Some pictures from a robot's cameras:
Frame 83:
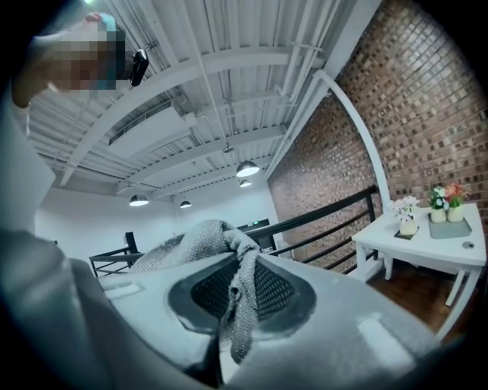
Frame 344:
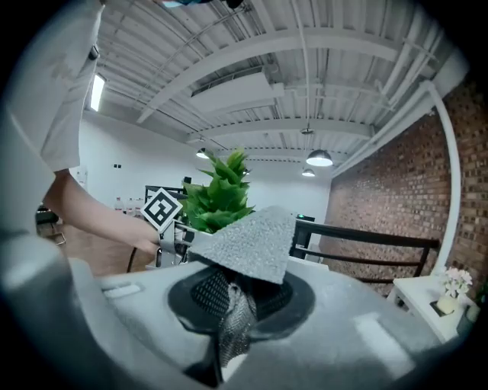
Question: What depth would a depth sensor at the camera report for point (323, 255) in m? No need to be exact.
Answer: 0.8 metres.

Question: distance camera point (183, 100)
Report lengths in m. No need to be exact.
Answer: 2.0 metres.

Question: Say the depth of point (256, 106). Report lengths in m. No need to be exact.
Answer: 1.7 metres.

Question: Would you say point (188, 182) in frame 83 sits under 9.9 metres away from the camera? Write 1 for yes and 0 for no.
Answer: 1

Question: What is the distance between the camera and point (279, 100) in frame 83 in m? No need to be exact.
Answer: 1.9 metres.

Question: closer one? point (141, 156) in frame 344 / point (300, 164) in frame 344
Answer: Point (141, 156) in frame 344.

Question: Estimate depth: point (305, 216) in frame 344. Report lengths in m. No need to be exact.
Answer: 5.5 metres.

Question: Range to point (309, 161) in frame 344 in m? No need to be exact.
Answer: 2.1 metres.

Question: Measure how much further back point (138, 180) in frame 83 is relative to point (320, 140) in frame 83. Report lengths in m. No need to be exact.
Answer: 1.0 metres.

